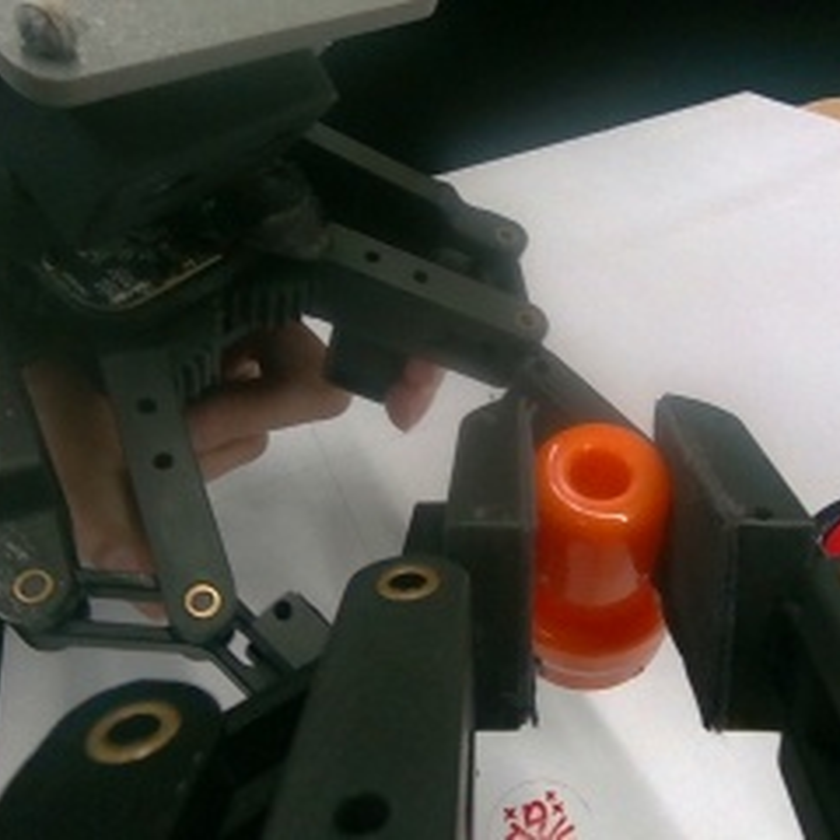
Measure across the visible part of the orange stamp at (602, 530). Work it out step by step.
True span: about 3.7 cm
Endpoints: (598, 688), (605, 422)
Apparent span = sqrt((605 - 598)^2 + (688 - 422)^2) = 266 px
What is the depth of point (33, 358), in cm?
12.3
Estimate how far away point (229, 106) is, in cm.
10.5
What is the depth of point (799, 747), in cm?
7.3
